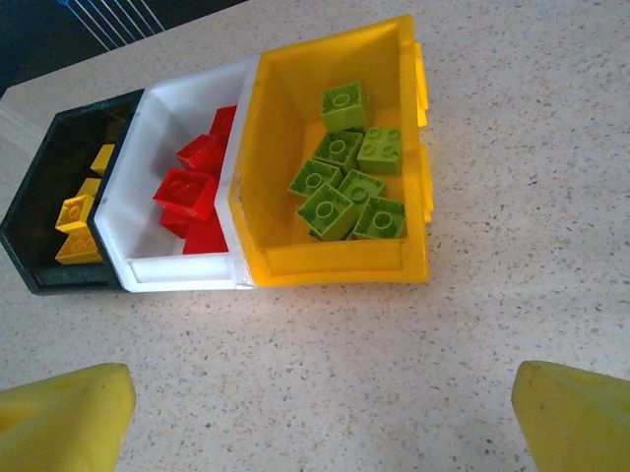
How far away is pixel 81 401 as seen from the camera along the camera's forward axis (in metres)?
0.07

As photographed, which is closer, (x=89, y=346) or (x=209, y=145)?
(x=209, y=145)

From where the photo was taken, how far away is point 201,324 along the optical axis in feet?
1.02

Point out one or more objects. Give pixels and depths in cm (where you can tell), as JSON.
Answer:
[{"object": "lime green legos", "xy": [345, 188]}, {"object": "black bin", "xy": [39, 260], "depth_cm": 35.9}, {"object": "yellow-orange bin", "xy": [335, 264], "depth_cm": 24.8}, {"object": "speckled bench", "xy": [512, 226], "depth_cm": 25.5}, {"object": "white bin", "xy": [178, 276], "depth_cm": 29.3}]

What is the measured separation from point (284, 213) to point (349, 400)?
0.471ft

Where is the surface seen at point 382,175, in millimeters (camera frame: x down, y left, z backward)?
(-51, -52, -305)

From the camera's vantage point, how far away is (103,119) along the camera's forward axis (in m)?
0.38

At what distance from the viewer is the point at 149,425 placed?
0.29 meters

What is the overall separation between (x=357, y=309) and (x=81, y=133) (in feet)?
1.14

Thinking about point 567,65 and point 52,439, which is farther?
point 567,65

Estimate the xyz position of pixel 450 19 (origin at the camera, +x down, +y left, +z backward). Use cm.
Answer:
(-20.9, -12.6, -36.1)

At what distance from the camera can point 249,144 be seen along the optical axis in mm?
264

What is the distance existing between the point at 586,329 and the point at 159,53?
1.919ft

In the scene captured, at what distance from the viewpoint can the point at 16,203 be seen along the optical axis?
34.7 cm

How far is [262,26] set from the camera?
18.65 inches

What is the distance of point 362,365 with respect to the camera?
0.823 feet

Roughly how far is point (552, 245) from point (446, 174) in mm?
88

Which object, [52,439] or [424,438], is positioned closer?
[52,439]
